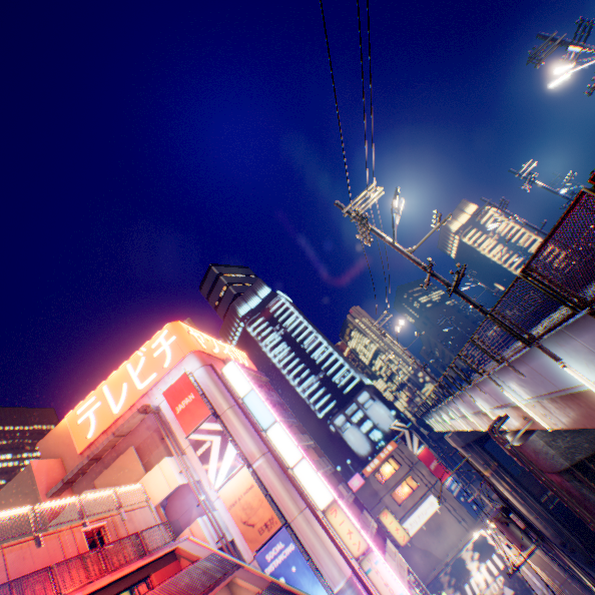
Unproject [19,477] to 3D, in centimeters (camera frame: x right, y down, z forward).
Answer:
(-2197, 1430, 2608)

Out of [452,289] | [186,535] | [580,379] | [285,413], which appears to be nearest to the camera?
[580,379]

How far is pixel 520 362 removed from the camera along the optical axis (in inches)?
359

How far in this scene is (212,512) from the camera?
2180 centimetres

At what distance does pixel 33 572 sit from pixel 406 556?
41074mm

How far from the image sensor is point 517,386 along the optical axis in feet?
34.8

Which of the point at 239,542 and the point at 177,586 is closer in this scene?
the point at 177,586

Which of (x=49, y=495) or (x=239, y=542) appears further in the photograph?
(x=49, y=495)

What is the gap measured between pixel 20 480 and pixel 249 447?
1863 centimetres

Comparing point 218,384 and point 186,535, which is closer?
point 186,535

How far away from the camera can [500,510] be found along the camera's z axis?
49.9 ft

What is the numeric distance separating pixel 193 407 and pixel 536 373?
76.8 ft

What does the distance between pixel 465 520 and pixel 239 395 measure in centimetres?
3291

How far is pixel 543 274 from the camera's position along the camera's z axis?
5.90m

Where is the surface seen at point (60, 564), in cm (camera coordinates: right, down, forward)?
(-954, 1081, 1327)

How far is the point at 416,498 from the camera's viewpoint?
40.7 m

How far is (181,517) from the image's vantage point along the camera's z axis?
932 inches

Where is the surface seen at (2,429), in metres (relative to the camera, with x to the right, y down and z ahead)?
(-43.71, 19.67, 48.91)

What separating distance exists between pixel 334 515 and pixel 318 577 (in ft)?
11.5

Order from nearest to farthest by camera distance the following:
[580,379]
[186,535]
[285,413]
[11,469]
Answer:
1. [580,379]
2. [186,535]
3. [285,413]
4. [11,469]

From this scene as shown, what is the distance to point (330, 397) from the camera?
7555 cm

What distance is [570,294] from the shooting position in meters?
5.45

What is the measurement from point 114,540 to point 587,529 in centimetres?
4716
